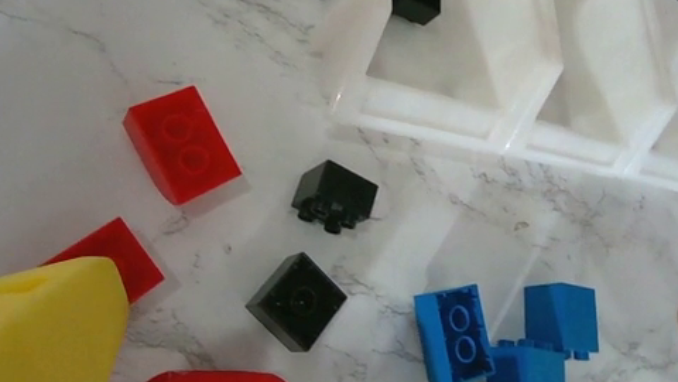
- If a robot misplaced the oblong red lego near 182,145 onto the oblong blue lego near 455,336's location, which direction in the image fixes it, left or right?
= left
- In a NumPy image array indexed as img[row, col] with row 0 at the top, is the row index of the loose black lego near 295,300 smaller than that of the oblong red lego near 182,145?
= no
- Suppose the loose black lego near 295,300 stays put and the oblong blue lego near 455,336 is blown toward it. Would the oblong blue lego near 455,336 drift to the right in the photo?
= no
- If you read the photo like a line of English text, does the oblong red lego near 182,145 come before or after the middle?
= before
